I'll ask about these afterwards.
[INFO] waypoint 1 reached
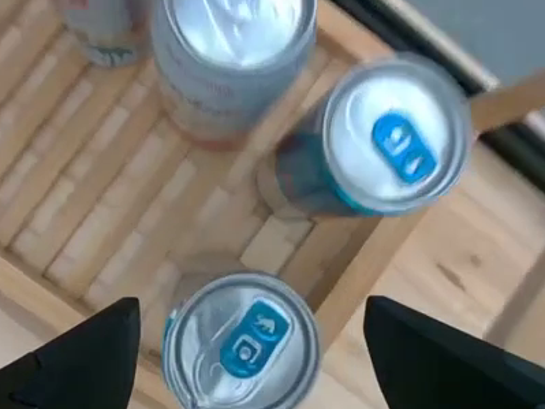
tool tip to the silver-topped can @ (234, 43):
10.0 cm
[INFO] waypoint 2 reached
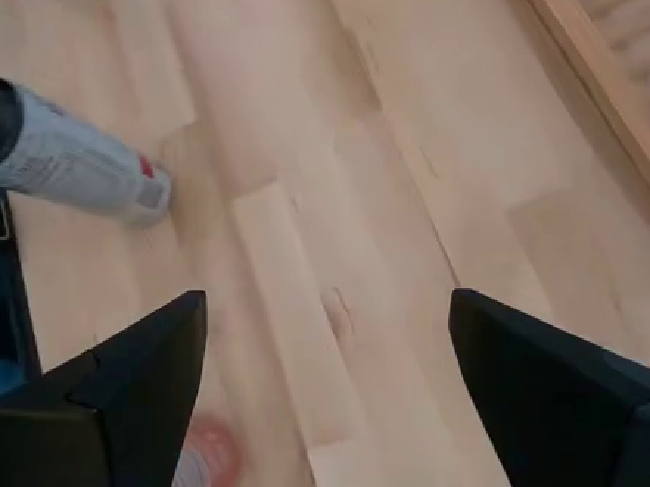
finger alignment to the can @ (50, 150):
left: 14.2 cm / up: 0.2 cm
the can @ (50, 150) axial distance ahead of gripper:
16.6 cm
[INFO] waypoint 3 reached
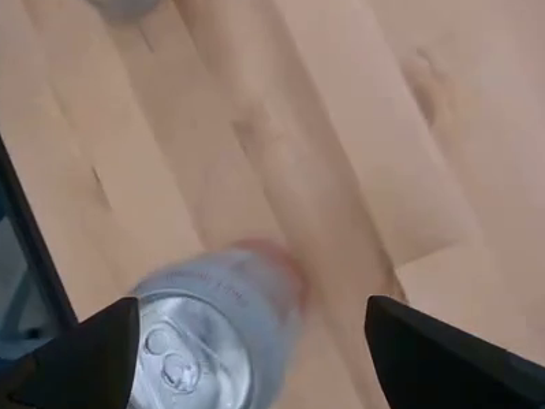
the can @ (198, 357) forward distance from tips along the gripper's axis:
2.8 cm
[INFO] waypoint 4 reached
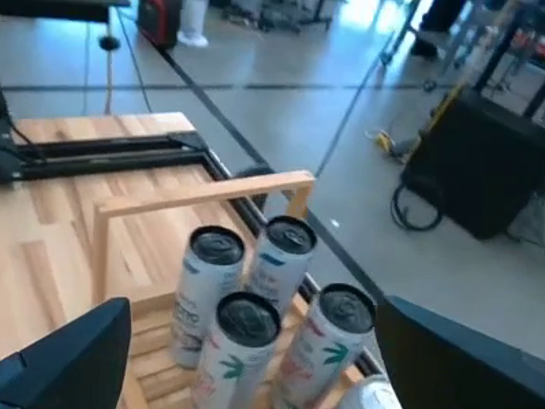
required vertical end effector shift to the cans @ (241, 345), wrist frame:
down: 13.7 cm
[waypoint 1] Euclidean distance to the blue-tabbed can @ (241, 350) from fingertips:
3.3 cm
